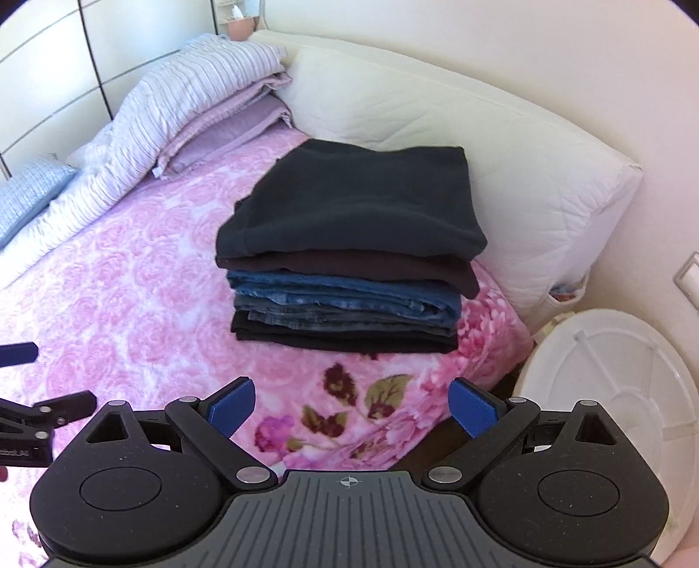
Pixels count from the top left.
Operator: Say the depth of pixel 477,100.
Robot: roughly 0.464 m
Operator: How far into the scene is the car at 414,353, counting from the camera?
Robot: No car in view, so I can't say.
Operator: Is pixel 455,291 more in the foreground than pixel 226,297? True or false?
Robot: true
